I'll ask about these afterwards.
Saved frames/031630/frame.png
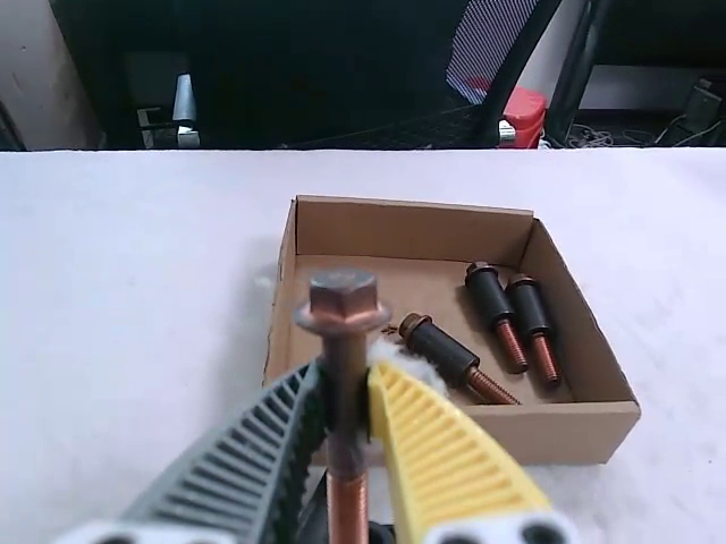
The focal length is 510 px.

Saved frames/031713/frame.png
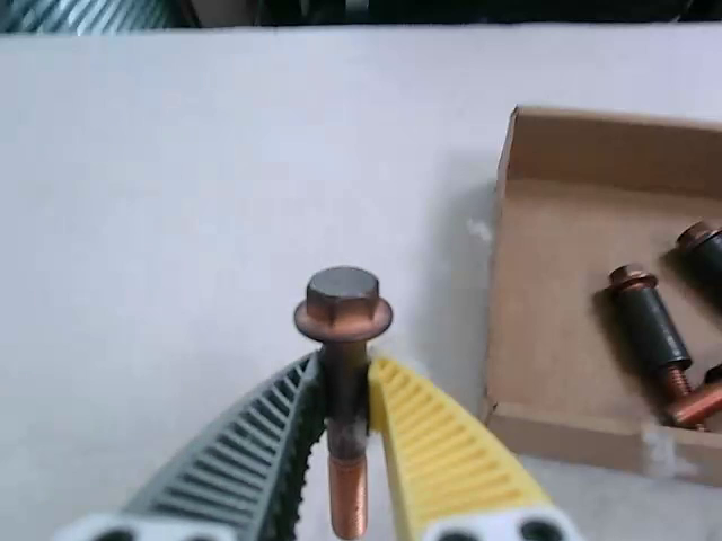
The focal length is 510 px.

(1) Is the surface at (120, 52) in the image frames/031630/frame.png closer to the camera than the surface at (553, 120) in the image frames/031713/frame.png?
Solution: No.
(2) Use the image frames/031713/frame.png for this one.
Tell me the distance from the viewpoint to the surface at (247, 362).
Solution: 23.9 centimeters.
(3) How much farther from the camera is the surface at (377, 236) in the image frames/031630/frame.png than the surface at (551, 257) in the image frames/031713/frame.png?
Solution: 7.1 centimeters.
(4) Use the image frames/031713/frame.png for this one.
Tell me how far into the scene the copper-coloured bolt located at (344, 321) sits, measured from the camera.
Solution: 11.0 centimeters.
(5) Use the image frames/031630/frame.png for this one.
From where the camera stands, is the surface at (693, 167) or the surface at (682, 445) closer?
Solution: The surface at (682, 445).
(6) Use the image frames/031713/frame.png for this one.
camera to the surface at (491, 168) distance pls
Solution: 31.2 centimeters.
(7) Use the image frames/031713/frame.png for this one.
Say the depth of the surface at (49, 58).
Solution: 41.3 centimeters.
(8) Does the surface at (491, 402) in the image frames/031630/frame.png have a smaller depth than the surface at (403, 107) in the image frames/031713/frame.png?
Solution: Yes.
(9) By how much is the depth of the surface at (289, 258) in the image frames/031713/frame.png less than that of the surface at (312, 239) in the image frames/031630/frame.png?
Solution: 6.0 centimeters.
